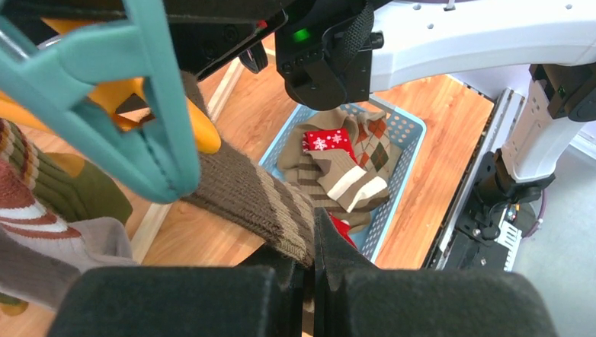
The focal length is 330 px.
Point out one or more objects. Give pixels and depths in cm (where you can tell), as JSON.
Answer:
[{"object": "teal clothespin", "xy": [129, 90], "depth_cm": 10.4}, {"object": "taupe-brown sock", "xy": [248, 196]}, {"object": "olive green sock", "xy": [84, 189]}, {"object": "grey sock", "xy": [68, 252]}]

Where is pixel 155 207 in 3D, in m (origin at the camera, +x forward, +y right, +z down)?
(0.519, -0.220, 0.060)

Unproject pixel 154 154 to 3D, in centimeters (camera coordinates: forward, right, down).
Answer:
(6.5, -2.8, -0.3)

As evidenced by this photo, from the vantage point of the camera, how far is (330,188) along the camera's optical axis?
52.1 centimetres

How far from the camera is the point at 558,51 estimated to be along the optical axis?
0.772 ft

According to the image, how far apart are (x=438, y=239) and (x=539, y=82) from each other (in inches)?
12.49

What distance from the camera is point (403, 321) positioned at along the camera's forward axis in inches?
1.19

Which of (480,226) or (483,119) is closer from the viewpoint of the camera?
(480,226)

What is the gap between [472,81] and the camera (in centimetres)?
79.5

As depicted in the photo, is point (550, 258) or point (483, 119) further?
point (483, 119)

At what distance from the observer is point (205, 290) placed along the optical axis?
0.109ft

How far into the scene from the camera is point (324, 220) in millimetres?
119

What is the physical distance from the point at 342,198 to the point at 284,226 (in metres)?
0.43

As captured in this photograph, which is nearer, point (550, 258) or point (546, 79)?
point (546, 79)

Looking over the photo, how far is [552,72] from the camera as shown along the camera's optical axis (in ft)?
0.97

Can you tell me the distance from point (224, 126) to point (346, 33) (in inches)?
16.81

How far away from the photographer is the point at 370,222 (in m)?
0.53

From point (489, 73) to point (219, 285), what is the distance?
2.946 ft
